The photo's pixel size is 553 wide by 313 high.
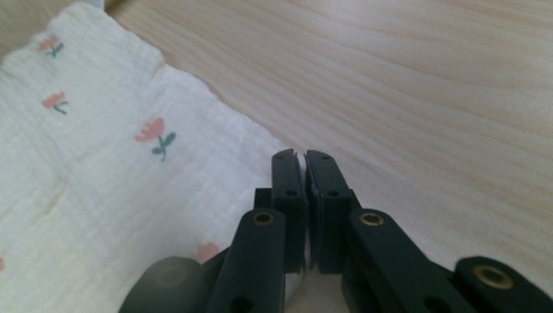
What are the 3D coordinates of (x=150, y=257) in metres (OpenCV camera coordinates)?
(-0.052, 0.042, 0.116)

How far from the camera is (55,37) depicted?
0.222 meters

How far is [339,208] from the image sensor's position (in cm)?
7.5

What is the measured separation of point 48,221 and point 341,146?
0.144m

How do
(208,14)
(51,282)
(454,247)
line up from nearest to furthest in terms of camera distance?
(454,247) < (51,282) < (208,14)

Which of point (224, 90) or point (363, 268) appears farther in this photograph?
point (224, 90)

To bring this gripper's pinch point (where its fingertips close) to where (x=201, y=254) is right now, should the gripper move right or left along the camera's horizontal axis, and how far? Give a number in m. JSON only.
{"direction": "left", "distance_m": 0.036}

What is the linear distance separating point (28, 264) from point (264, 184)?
4.63 inches

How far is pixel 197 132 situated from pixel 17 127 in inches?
5.09

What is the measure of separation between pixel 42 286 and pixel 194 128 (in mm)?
95

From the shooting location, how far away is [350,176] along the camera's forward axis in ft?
0.377

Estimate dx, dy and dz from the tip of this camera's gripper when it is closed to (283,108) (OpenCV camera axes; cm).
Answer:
(-0.5, -3.0, 2.6)

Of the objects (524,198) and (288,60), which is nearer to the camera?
(524,198)

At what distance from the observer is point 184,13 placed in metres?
0.198

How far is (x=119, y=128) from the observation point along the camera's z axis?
0.516 ft

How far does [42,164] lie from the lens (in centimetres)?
15.7

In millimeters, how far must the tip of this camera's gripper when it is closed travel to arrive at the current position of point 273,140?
26

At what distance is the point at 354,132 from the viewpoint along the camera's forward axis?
12.4 centimetres

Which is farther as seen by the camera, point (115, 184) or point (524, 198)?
point (115, 184)

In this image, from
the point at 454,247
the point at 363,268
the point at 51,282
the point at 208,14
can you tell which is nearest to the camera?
the point at 363,268

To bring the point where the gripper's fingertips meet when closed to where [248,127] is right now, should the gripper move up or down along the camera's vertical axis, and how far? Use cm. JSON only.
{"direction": "up", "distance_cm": 2.1}

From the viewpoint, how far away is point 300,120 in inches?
5.24

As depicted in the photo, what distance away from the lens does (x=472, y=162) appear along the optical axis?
0.107m

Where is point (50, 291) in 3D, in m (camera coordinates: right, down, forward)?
(-0.095, 0.057, 0.119)

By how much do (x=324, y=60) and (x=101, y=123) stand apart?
0.131 m

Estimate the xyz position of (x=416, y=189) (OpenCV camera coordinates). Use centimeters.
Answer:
(5.3, 1.3, 10.7)

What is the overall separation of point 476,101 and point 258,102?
9.7 cm
